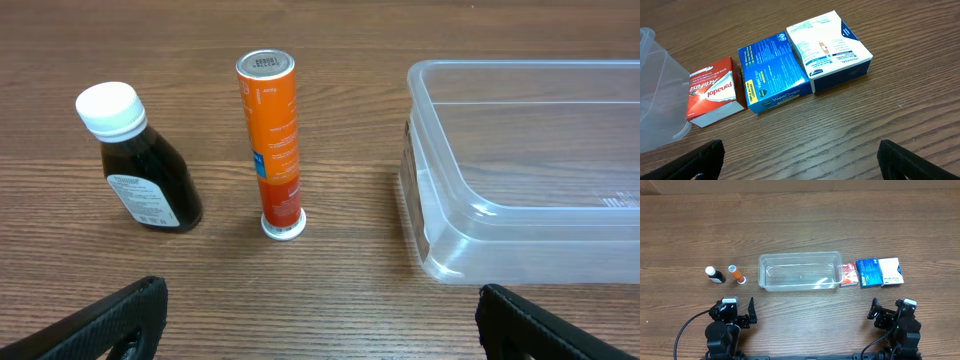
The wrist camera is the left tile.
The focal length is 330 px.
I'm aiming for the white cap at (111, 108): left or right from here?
left
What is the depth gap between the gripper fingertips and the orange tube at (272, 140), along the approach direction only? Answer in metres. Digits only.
0.091
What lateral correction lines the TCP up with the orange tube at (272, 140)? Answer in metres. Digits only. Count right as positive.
-0.025
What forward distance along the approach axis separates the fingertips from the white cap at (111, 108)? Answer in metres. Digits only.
0.096
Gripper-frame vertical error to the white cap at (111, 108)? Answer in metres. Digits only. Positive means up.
0.032
